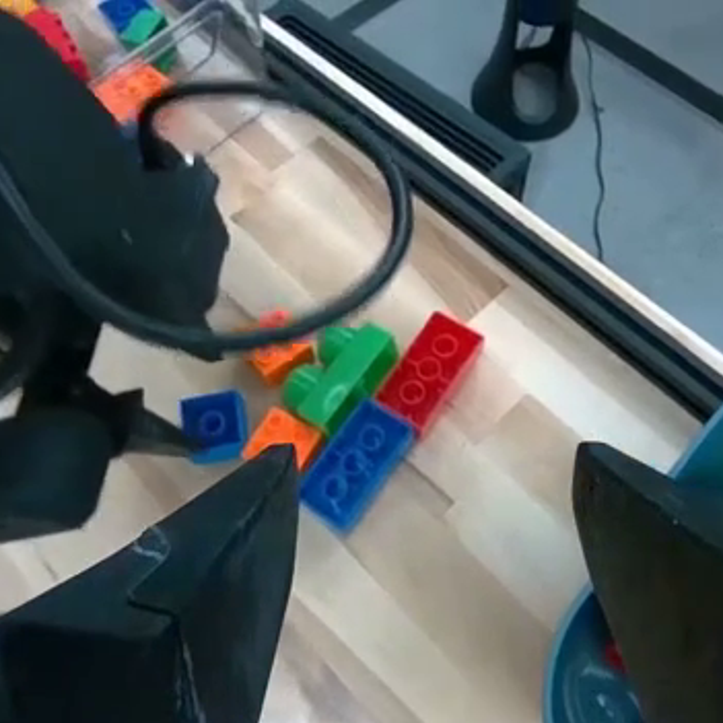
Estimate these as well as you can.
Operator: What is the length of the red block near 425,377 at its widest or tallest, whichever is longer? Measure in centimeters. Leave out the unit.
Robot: 6.0
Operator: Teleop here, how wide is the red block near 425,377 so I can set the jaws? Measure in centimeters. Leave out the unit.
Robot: 3.3
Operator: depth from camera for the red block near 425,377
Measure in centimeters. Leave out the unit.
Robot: 35.9
